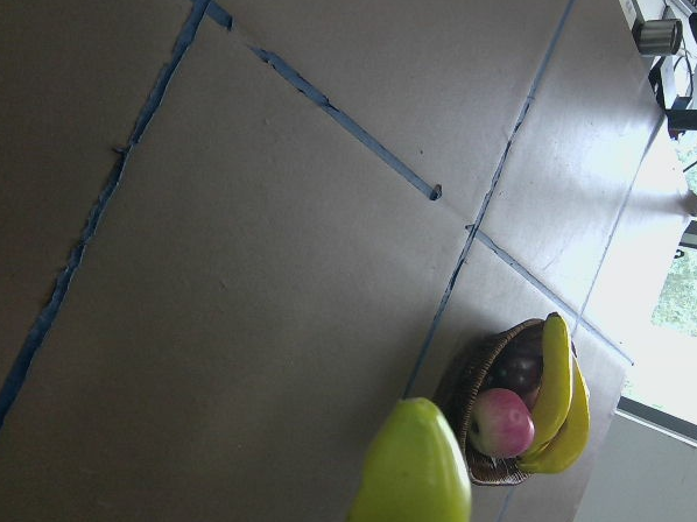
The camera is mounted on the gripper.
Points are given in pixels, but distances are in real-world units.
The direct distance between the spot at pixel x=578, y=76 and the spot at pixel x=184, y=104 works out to 564 mm.
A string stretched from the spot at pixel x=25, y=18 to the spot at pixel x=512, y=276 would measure 600 mm.
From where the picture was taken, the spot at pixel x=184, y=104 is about 351 mm away.
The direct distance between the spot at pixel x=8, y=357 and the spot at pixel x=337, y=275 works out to 260 mm.
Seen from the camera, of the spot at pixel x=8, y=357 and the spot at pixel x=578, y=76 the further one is the spot at pixel x=578, y=76.
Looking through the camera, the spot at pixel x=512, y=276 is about 716 mm away.
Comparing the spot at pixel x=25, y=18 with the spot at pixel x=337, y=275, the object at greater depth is the spot at pixel x=337, y=275.
